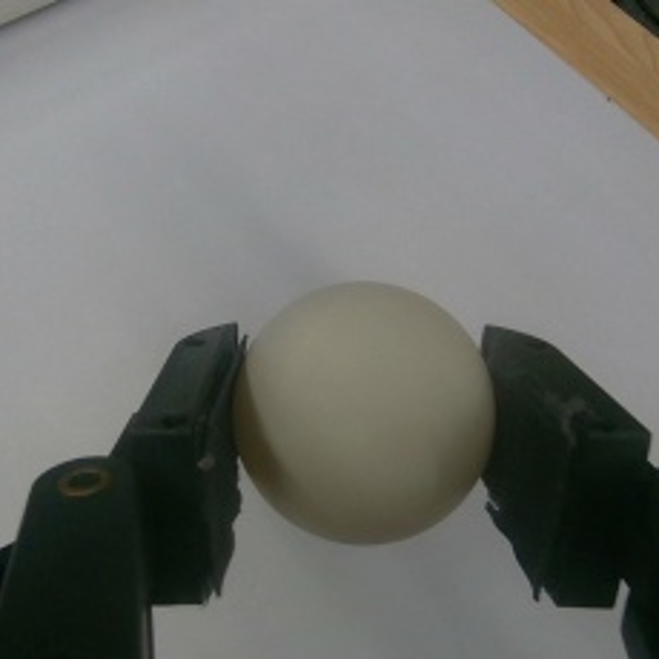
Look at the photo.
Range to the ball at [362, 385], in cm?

8.6 cm.

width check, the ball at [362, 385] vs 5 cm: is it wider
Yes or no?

No.

